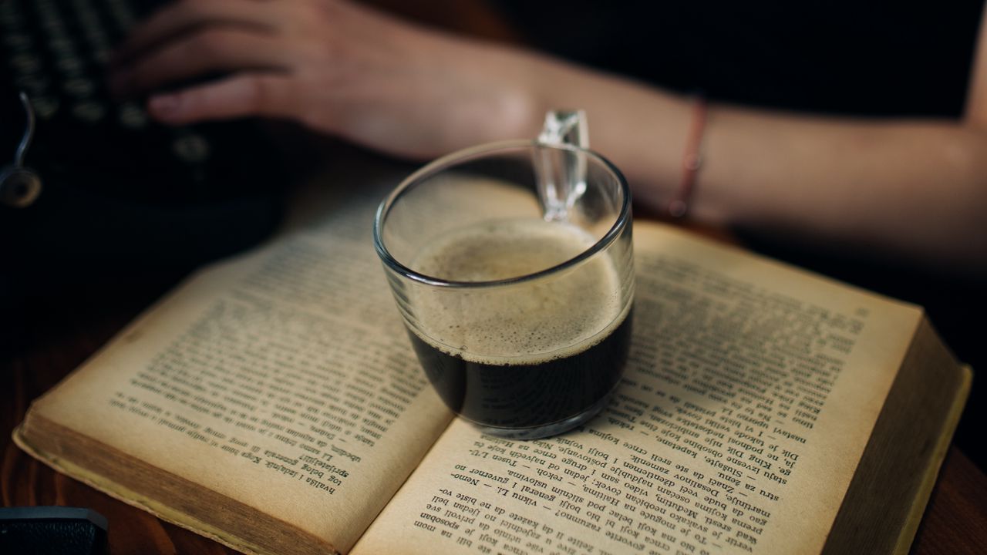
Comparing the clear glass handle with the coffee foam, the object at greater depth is the clear glass handle.
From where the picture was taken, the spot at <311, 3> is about 42.1 cm away.
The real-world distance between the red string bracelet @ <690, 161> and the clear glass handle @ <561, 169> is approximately 10.9 cm.
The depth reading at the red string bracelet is 39.5 cm.
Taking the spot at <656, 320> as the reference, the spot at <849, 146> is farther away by 5.6 cm.
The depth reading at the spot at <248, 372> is 31.9 cm.
